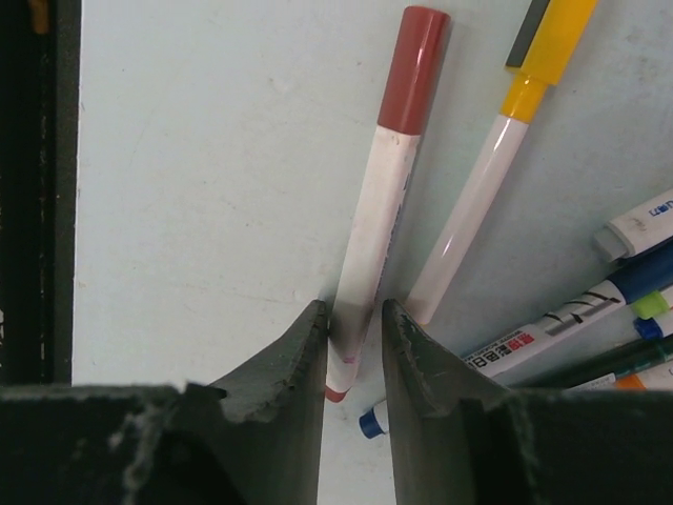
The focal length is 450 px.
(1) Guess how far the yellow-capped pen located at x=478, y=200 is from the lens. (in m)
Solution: 0.133 meters or so.
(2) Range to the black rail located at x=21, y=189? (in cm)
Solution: It's 13.4 centimeters away.
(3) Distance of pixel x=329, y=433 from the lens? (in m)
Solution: 0.174 meters or so.
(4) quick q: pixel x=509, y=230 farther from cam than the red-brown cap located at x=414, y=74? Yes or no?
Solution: Yes
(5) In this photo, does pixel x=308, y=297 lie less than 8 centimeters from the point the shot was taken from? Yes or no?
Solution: No
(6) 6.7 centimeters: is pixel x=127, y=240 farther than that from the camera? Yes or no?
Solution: Yes
